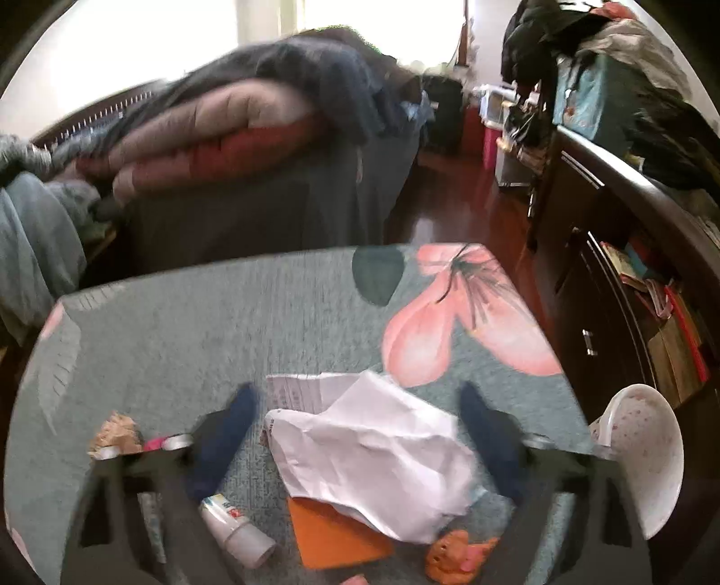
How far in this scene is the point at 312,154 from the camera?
39.0 centimetres

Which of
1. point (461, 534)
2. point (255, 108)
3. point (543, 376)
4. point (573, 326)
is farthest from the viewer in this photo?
point (573, 326)

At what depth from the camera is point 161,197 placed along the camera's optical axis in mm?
432

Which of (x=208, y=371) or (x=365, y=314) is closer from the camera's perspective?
(x=208, y=371)

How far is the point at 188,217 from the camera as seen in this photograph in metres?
0.450

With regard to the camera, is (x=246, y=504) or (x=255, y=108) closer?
(x=246, y=504)

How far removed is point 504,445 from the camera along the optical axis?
69mm

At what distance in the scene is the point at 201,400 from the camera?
0.496 feet

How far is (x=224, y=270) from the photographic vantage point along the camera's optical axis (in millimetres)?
238

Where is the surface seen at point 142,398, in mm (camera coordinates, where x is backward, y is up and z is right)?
(-148, -64, -154)

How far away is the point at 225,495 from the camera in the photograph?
0.368 feet

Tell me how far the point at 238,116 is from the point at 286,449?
40.8 centimetres

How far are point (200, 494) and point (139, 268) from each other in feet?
2.689

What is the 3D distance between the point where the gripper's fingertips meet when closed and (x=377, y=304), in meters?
0.085

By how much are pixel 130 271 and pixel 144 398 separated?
0.668 meters

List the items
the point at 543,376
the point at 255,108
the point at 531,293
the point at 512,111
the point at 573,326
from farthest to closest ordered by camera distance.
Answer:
the point at 512,111
the point at 531,293
the point at 573,326
the point at 255,108
the point at 543,376

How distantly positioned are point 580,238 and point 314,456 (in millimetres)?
951

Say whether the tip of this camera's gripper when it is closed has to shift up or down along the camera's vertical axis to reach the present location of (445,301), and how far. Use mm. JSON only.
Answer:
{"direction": "up", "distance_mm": 41}

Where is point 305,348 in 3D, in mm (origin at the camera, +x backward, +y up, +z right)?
(-179, -26, -33)

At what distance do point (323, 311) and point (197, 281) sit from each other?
0.131 m

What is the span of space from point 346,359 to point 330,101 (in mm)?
352

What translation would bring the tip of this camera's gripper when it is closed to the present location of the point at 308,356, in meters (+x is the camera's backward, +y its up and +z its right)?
(-0.045, 0.004, -0.030)

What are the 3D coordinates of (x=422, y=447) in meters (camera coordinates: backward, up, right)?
(-0.075, -0.042, 0.020)

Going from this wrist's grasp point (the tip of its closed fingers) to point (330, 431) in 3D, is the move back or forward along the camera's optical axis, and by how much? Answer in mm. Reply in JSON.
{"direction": "back", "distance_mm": 38}

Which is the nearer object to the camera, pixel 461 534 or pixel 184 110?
pixel 461 534

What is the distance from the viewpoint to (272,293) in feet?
0.704

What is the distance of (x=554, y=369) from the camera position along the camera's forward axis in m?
0.160
